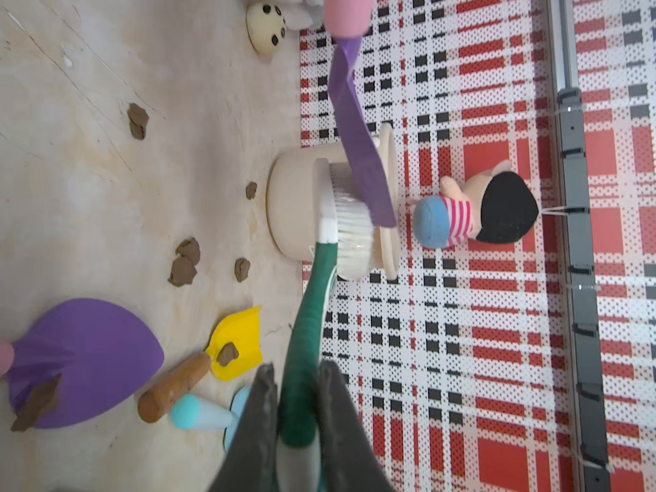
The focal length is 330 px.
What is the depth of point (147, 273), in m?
0.28
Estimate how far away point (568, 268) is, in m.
0.49
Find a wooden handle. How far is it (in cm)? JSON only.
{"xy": [154, 404], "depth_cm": 24.6}
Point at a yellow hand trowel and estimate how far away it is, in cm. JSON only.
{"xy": [232, 355], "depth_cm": 37.5}
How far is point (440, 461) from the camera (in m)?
0.57
